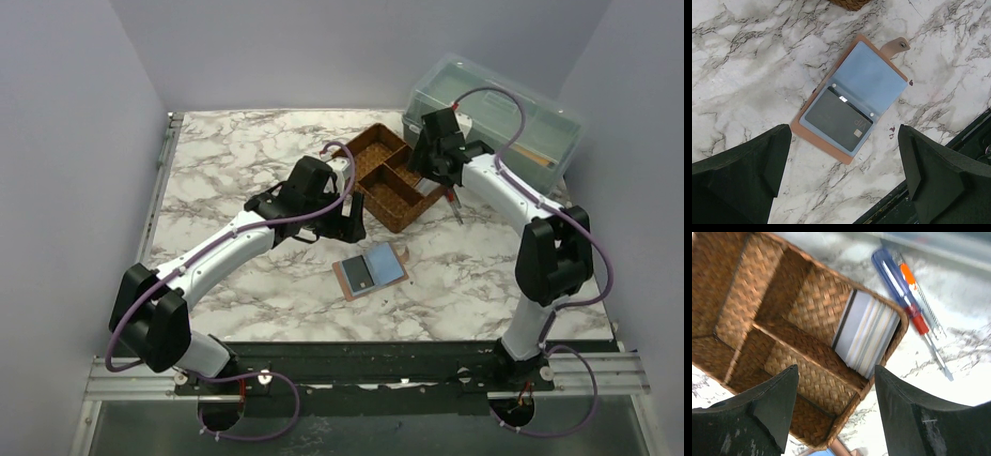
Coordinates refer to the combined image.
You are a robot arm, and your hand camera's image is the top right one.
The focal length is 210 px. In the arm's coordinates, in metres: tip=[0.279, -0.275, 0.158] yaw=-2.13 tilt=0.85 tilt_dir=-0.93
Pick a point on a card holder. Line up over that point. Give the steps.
Card holder: at (856, 79)
Where the gripper would land: (808, 108)
Error right in the image ≈ 0.064 m
Error up in the image ≈ 0.037 m
Image right, in the arm's axes = (cos(yaw), sin(yaw)) = (cos(-2.13), sin(-2.13)) = (-0.531, -0.848)
Image up, in the arm's axes = (-sin(yaw), cos(yaw)) = (0.848, -0.531)
Move = error right × image right + error up × image up = 0.064 × (-0.531, -0.848) + 0.037 × (0.848, -0.531) = (-0.003, -0.074) m
Goal = tip + move = (0.279, -0.275) + (-0.003, -0.074) = (0.276, -0.349) m
Length of the move = √((-0.003)² + (-0.074)²) = 0.074 m
Lined up before the move (within 0.02 m)? 0.074 ≥ 0.02, so no
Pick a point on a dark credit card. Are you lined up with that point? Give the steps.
Dark credit card: at (841, 124)
Where the gripper would land: (808, 108)
Error right in the image ≈ 0.043 m
Error up in the image ≈ -0.024 m
Image right, in the arm's axes = (cos(yaw), sin(yaw)) = (cos(-2.13), sin(-2.13)) = (-0.531, -0.848)
Image up, in the arm's axes = (-sin(yaw), cos(yaw)) = (0.848, -0.531)
Move = error right × image right + error up × image up = 0.043 × (-0.531, -0.848) + (-0.024) × (0.848, -0.531) = (-0.043, -0.024) m
Goal = tip + move = (0.279, -0.275) + (-0.043, -0.024) = (0.236, -0.299) m
Length of the move = √((-0.043)² + (-0.024)²) = 0.049 m
Lined up (within 0.02 m)? 0.049 ≥ 0.02, so no
